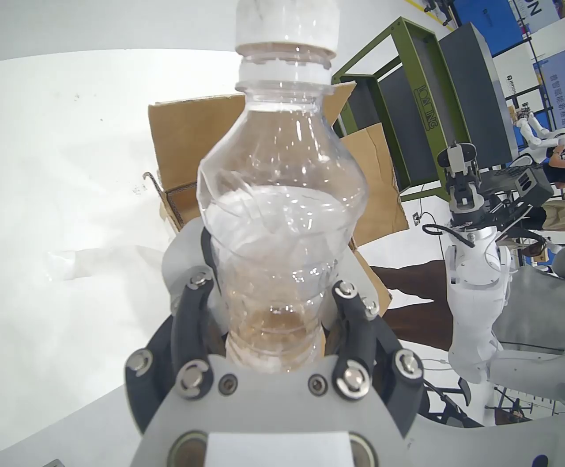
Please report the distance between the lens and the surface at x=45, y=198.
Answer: 0.318 meters.
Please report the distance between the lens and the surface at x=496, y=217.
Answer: 0.368 meters.
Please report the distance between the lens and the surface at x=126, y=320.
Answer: 0.365 meters.
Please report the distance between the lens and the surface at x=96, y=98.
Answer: 0.361 meters.
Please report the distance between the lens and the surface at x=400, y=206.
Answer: 0.441 meters.
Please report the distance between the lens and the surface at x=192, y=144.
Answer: 0.234 meters.
